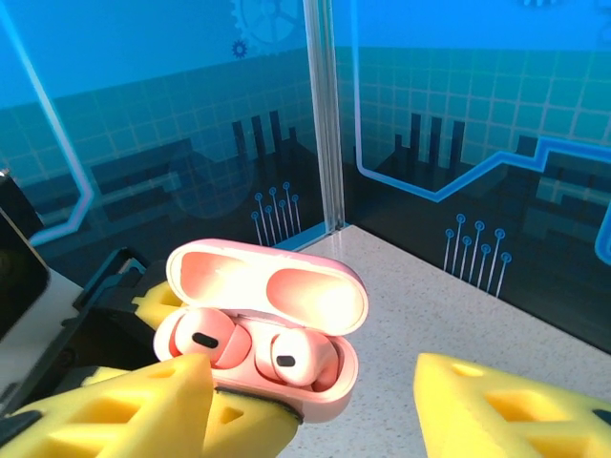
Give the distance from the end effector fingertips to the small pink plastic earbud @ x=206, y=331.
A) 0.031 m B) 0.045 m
A)
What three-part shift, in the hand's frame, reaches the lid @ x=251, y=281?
Left by 0.018 m, up by 0.010 m and forward by 0.025 m
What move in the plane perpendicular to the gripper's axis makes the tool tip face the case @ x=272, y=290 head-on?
Left by 0.011 m and up by 0.009 m
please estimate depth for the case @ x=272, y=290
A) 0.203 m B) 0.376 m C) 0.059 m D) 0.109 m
D)
